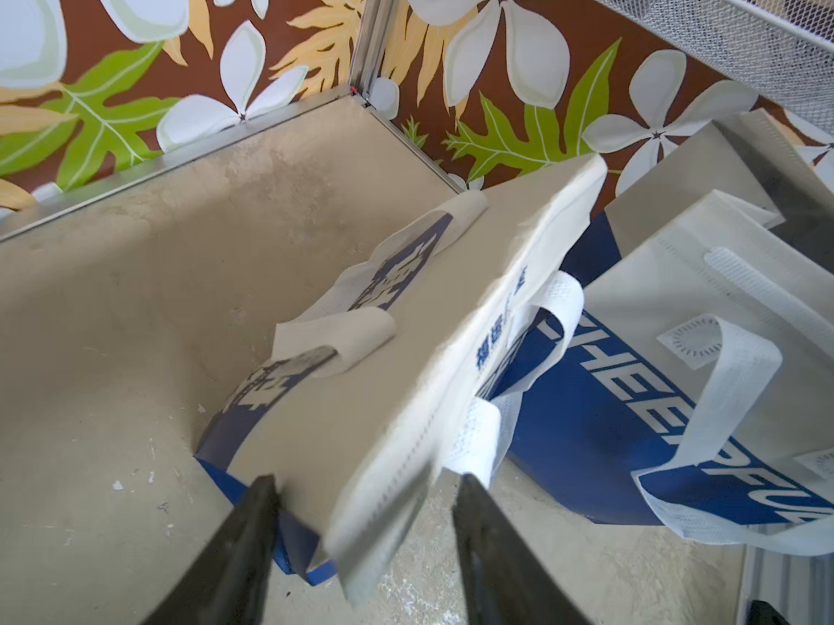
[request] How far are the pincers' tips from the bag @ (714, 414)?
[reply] Approx. 7.7 inches
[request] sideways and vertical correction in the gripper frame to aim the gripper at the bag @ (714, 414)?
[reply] Right: 6.8 inches / down: 2.0 inches
